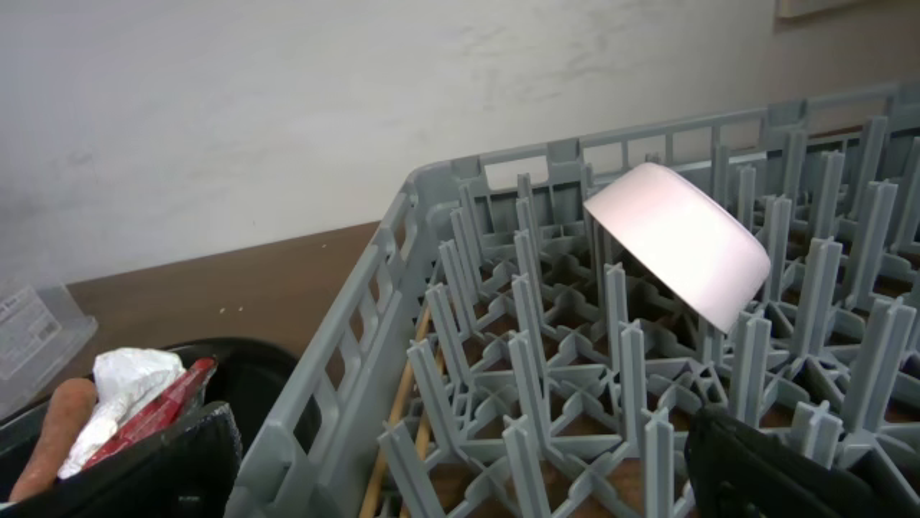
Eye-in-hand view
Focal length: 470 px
the sausage @ (72, 403) horizontal offset from tool tip = 12.8 in to the left
gripper advance needed to reach the sausage @ (72, 403) = 9.0 in
